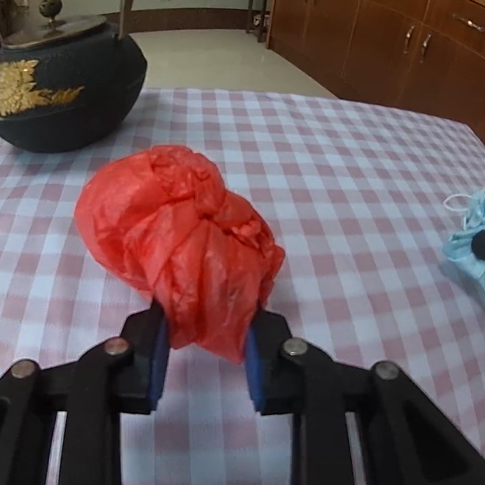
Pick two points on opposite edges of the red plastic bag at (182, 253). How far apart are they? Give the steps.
Physical span ≈ 5.1 cm
Edges: (140, 291), (245, 199)
Span in the image = √((245 - 140)² + (291 - 199)²) = 140 px
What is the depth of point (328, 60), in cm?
138.4
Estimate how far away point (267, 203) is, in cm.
20.1
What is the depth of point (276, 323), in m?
0.087
